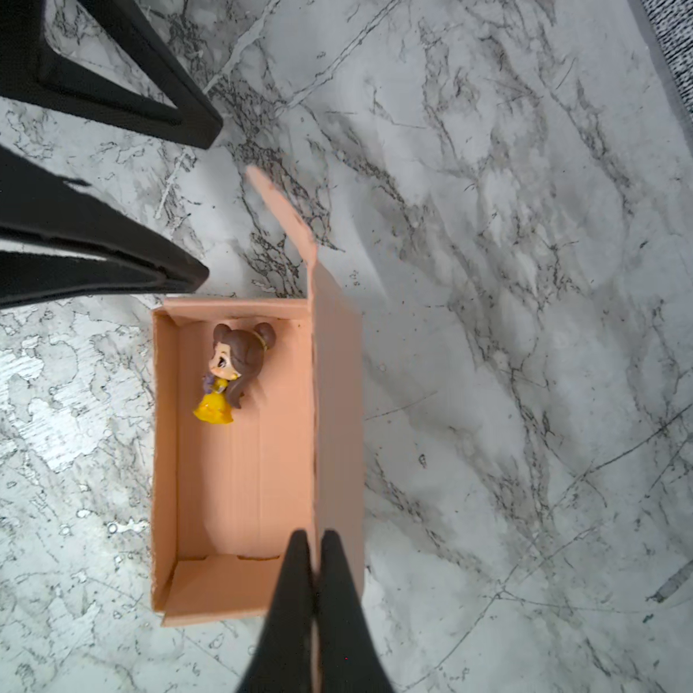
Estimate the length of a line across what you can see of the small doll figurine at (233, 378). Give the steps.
Real size ≈ 5.0 cm
Edge pixels: (222, 423), (246, 330)
Apparent size = √((246 - 222)² + (423 - 330)²) = 96 px
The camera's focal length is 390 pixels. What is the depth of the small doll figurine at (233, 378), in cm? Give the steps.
Depth = focal length · real size / apparent size = 390 · 5.0 / 96 = 20.3 cm
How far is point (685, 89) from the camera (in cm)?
30.1
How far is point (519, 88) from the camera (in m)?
0.278
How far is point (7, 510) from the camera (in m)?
0.229
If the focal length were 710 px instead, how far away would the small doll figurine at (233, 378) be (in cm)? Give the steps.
Depth = focal length · real size / apparent size = 710 · 5.0 / 96 = 37.0 cm
